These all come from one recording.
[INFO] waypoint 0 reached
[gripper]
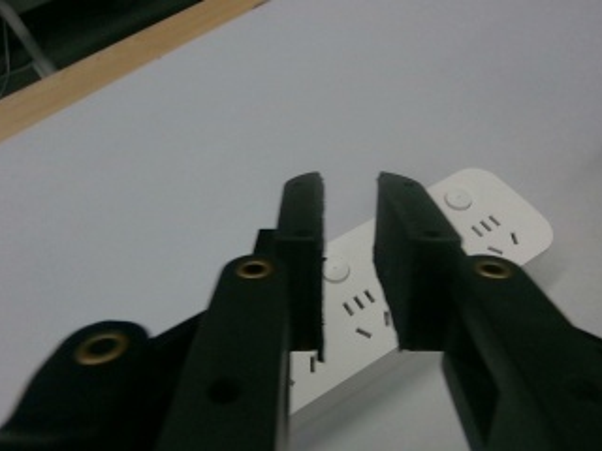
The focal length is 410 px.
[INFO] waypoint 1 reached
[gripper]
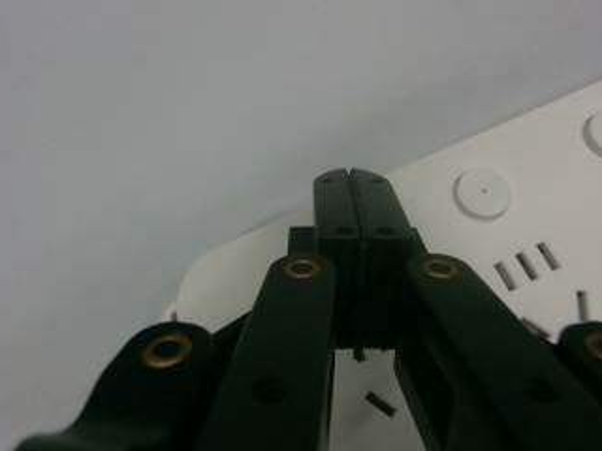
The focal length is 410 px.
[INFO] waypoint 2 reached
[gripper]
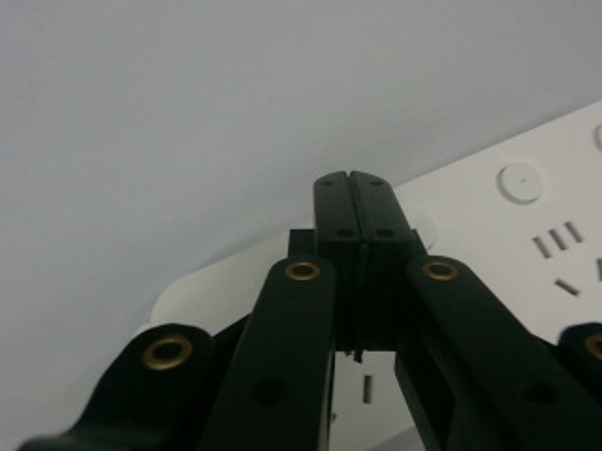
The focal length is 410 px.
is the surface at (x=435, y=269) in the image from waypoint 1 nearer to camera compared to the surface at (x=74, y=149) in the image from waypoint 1 yes
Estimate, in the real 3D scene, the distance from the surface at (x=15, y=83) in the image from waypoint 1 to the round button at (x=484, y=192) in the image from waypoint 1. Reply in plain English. roughly 19.4 centimeters
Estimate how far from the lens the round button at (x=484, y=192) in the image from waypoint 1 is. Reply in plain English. Looks like 10.9 centimeters.
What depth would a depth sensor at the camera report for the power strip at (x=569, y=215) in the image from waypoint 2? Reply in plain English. It's about 13.2 centimeters away.
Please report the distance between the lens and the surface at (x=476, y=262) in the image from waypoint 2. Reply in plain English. I'd estimate 12.8 centimeters.
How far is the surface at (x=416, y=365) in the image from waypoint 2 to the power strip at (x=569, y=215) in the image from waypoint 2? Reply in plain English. It comes to 9.5 centimeters.
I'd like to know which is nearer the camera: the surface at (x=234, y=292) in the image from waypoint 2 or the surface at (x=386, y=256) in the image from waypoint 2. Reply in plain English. Closer: the surface at (x=386, y=256) in the image from waypoint 2
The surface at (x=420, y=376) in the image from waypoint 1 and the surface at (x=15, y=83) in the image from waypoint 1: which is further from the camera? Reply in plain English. The surface at (x=15, y=83) in the image from waypoint 1.
